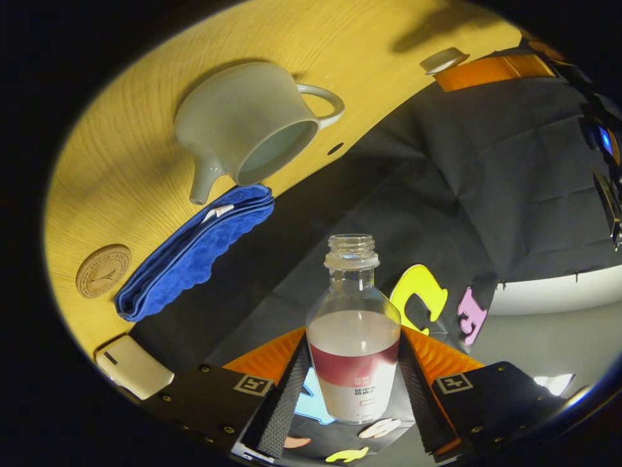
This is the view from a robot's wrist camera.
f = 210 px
Input: Which is closer to where the photo was taken from, point (x=357, y=287) or point (x=453, y=205)?
Output: Point (x=357, y=287)
Input: Less than 190 millimetres from the camera: is that where point (x=388, y=366) is?
Output: Yes
Input: For this image, determine the depth of point (x=260, y=151). I need it in mm. A rough figure will do.
Output: 126 millimetres
Input: Looking at this photo, what's the depth of point (x=323, y=340) (mm)? A rough figure will do.
Output: 98 millimetres
Input: How far do you reckon point (x=524, y=178) is from point (x=267, y=99) (mm)? A rough figure will do.
Output: 1442 millimetres
Input: Is point (x=524, y=178) in excess of 400 millimetres from the lens?
Output: Yes
